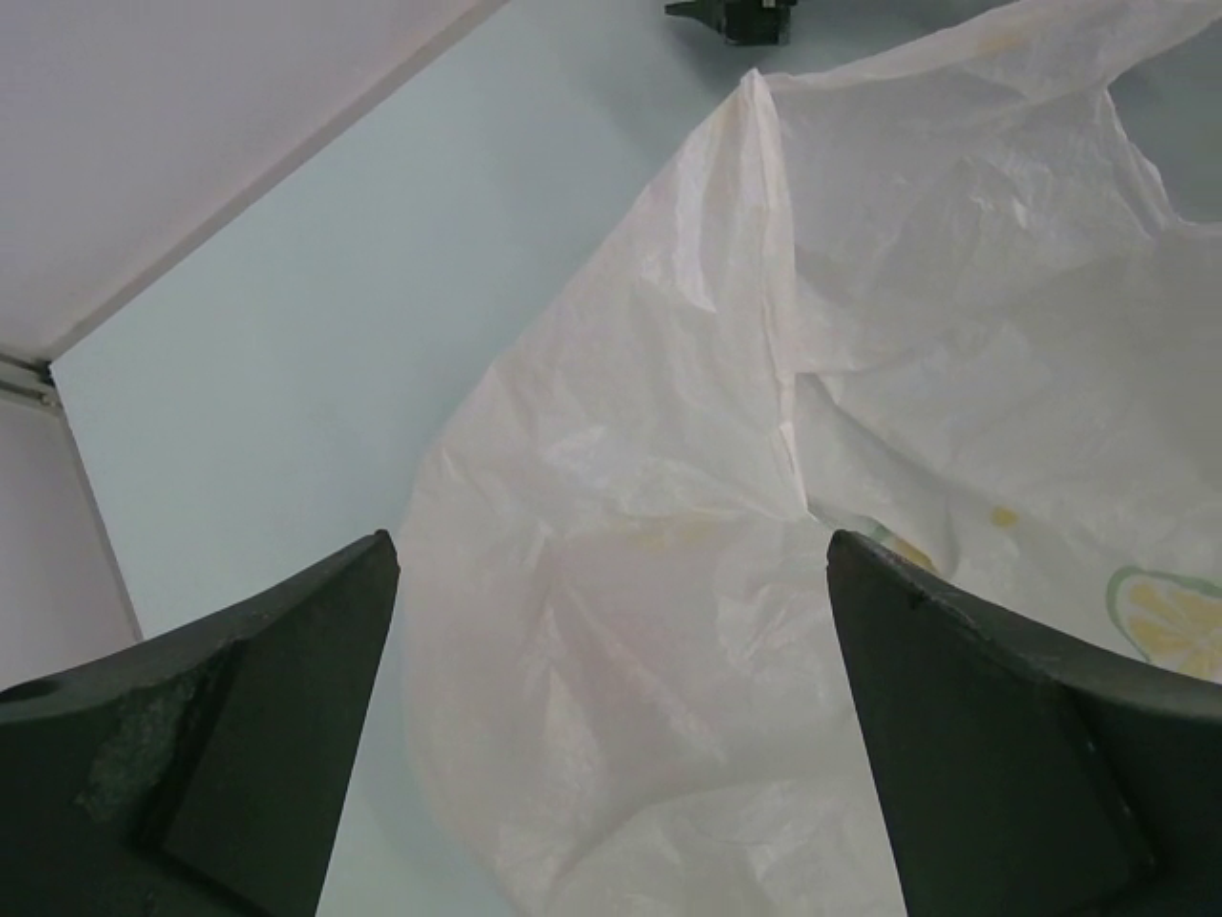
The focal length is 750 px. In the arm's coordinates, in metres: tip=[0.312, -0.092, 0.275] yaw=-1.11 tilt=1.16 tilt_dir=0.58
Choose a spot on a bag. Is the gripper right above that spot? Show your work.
Bag: at (905, 304)
Where the gripper would land: (727, 609)
Offset right in the picture ≈ 0.080 m
Offset up in the picture ≈ 0.121 m
Picture right, in the arm's axes = (cos(yaw), sin(yaw)) = (cos(-1.11), sin(-1.11)) = (0.445, -0.896)
Picture up, in the arm's axes = (-sin(yaw), cos(yaw)) = (0.896, 0.445)
Move = offset right · picture right + offset up · picture up = 0.080 · (0.445, -0.896) + 0.121 · (0.896, 0.445) = (0.144, -0.018) m
New position = tip + move = (0.312, -0.092) + (0.144, -0.018) = (0.456, -0.110) m
Distance to move = √(0.144² + (-0.018)²) = 0.145 m
Lined up (within 0.02 m)? 0.145 ≥ 0.02, so no
